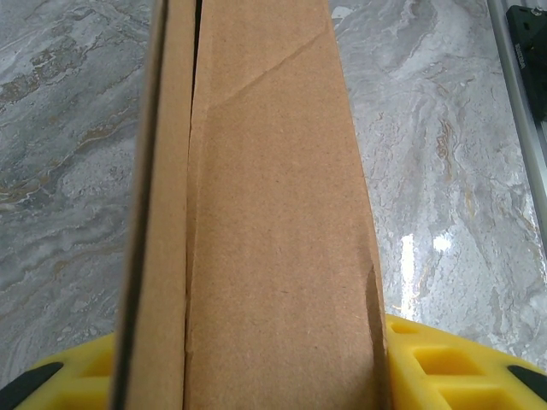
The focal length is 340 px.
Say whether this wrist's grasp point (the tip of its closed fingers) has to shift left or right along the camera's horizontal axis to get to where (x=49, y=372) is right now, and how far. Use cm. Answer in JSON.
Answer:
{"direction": "left", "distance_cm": 4.3}

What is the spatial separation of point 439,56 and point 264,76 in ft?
1.261

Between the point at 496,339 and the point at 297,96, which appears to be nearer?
the point at 297,96

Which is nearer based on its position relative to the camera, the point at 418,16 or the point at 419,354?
the point at 419,354

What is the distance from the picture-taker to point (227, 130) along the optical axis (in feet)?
0.281

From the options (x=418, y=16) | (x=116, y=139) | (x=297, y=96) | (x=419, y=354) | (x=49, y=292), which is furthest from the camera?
(x=418, y=16)

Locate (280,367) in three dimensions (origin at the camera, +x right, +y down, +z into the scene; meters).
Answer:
(0.001, 0.032, 0.065)

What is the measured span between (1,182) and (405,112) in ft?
1.216

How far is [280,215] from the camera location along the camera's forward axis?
0.256ft

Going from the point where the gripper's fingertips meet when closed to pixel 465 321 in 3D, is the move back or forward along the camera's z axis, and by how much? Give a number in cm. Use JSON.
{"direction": "forward", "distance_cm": 15.9}

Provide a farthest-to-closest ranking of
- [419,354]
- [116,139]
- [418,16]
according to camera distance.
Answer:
1. [418,16]
2. [116,139]
3. [419,354]

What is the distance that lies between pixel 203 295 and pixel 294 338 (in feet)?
0.067

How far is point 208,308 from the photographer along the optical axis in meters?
0.069

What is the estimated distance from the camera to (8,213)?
0.253 meters

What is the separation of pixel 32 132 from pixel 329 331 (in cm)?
32.6

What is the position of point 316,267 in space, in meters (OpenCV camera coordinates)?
(0.009, 0.014, 0.074)

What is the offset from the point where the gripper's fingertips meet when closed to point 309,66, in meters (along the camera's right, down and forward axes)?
(0.008, -0.076, 0.006)

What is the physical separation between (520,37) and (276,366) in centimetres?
52.8

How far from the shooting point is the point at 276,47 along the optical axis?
100 mm

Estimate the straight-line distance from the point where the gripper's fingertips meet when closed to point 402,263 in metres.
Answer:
0.201

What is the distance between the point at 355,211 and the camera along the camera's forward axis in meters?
0.081

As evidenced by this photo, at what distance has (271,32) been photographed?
103 mm

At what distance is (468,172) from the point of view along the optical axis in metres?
0.318

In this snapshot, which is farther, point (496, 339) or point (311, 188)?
point (496, 339)

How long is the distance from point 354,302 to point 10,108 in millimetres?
358

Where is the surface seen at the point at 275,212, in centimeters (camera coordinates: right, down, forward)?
(0.0, 0.2, 7.8)

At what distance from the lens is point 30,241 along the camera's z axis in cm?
24.5
